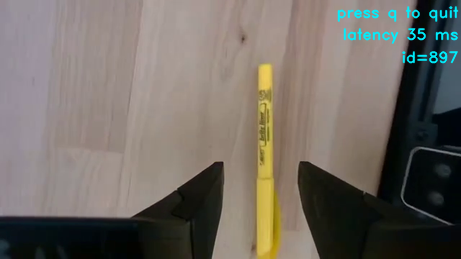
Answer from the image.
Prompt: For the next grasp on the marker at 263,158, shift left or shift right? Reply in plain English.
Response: right

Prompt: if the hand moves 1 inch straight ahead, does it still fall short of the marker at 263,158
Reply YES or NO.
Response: YES.

